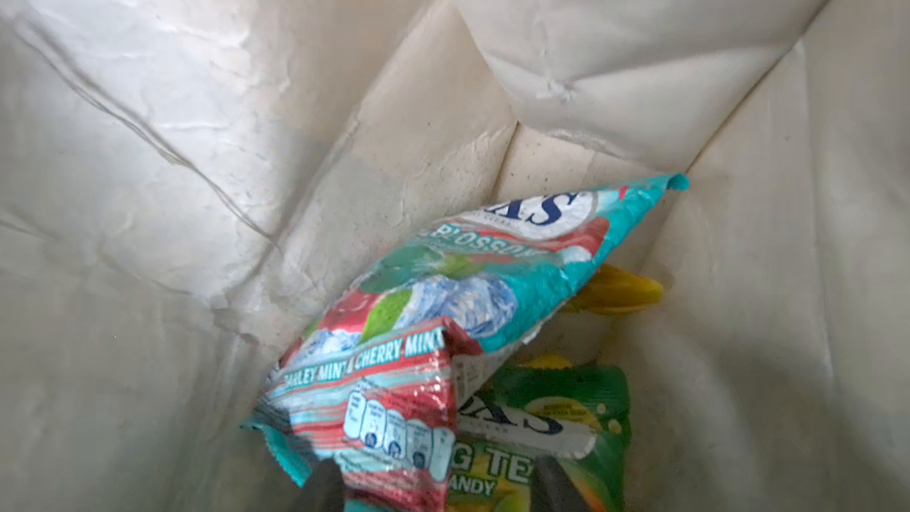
Question: Picture the gripper moving 5 centimeters forward the way it points: would its fingertips end up short of the blue-red packet at 440,315?
Answer: Nope

Question: gripper needs to avoid the green-yellow packet at 552,428 — move left or right?
Answer: left

Question: How should the green-yellow packet at 552,428 be displaced, using the camera's left/right, up/down and forward/back directions, so that it sits where the blue-red packet at 440,315 is? In centimeters, please. A rough figure will do. Use signs: + is left and up and forward.
Answer: [4, 5, -4]

